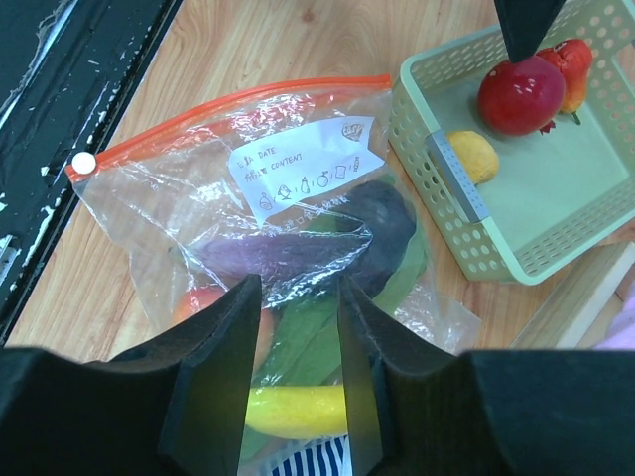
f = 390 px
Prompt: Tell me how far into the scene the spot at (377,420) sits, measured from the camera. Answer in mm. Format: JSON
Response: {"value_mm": 61}

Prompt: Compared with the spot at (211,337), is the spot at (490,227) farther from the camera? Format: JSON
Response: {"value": true}

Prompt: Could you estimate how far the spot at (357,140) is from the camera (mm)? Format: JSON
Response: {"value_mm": 303}

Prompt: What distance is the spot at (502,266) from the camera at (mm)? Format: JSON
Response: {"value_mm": 317}

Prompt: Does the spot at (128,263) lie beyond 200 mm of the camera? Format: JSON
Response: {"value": true}

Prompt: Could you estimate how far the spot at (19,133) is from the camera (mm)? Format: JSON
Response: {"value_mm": 308}

